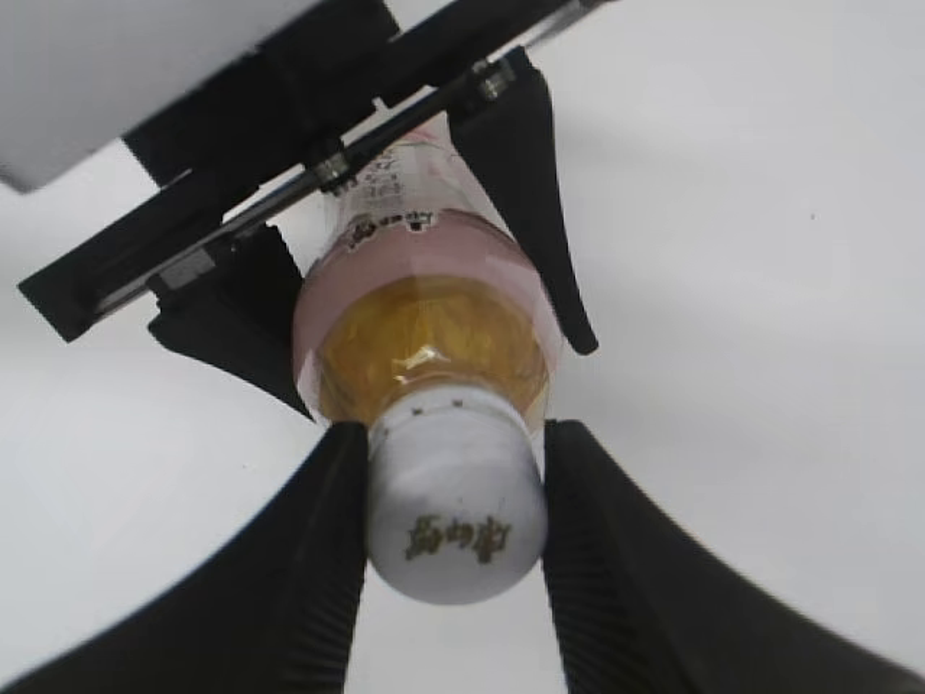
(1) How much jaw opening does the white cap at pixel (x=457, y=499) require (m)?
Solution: Somewhere near 0.025 metres.
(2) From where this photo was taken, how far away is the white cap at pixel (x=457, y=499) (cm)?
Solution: 9.8 centimetres.
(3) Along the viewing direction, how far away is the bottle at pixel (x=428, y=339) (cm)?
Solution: Maybe 12.5 centimetres.
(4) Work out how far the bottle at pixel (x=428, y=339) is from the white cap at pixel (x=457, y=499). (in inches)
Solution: Roughly 1.4 inches.
